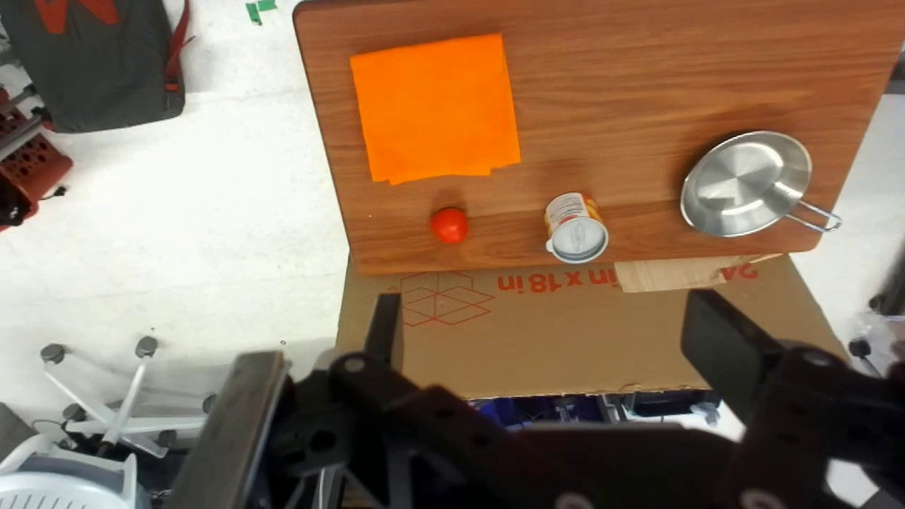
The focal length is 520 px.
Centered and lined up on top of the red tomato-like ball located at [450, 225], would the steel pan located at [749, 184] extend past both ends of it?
Yes
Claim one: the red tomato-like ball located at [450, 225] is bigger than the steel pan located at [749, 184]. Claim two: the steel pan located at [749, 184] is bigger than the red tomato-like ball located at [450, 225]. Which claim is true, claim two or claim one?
Claim two
